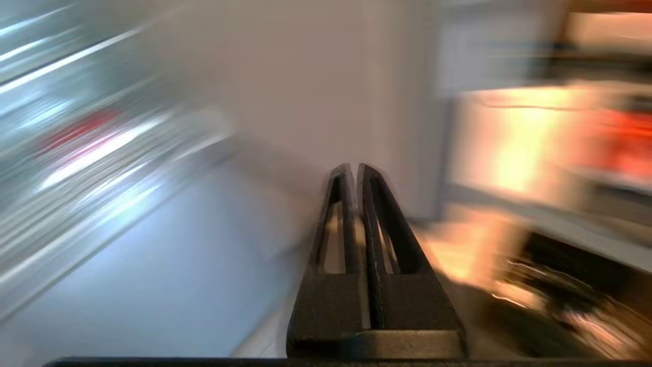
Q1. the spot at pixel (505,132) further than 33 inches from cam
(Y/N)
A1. N

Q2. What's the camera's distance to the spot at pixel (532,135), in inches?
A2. 19.0

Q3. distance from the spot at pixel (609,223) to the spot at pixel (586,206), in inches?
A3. 1.1

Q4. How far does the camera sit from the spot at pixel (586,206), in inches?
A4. 15.1

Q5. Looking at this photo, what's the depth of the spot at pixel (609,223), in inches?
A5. 14.4

